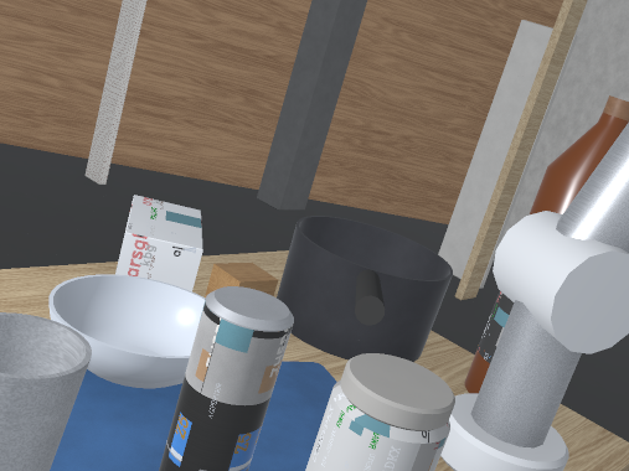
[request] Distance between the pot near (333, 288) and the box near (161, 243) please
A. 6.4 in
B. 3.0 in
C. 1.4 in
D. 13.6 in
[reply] A.
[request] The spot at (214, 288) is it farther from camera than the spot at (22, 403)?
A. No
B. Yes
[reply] B.
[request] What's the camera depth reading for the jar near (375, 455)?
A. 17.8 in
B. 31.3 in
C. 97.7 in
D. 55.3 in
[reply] A.
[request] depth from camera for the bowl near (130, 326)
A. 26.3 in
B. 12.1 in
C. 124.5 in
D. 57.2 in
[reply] A.
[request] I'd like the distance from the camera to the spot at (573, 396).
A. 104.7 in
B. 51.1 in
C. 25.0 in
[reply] A.
